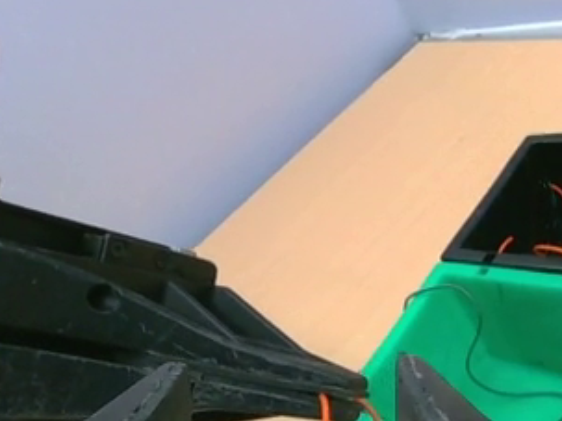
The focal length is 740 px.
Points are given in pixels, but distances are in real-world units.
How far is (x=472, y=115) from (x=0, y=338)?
22.97 inches

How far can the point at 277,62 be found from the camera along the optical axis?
883mm

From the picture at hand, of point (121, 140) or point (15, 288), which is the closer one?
point (15, 288)

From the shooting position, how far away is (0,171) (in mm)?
748

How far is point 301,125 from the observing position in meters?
0.911

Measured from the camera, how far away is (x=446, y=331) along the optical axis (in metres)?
0.421

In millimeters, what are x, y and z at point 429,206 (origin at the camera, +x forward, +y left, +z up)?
(629, -128, 3)

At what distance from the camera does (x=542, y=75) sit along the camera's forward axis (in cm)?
70.2

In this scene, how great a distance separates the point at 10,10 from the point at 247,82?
262 mm

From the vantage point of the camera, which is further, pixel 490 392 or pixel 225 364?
pixel 490 392

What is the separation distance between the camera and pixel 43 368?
204mm

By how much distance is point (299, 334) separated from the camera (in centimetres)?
58.9

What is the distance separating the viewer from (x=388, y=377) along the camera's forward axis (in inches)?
15.51

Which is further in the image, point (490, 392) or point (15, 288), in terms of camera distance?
point (490, 392)

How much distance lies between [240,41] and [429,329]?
0.527 metres

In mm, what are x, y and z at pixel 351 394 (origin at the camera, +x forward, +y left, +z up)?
(212, -21, -54)

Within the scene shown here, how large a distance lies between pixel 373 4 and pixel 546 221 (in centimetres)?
52.7

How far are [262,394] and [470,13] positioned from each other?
753 millimetres

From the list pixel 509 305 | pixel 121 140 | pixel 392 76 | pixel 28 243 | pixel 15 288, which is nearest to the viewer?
pixel 15 288

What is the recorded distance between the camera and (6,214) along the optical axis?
235mm

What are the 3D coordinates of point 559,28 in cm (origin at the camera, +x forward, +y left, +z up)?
(76.2, -28.8, 18.7)

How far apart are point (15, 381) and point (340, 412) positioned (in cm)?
9.2

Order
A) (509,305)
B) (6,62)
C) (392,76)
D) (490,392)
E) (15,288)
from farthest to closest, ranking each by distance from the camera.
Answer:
(392,76) > (6,62) > (490,392) > (509,305) > (15,288)
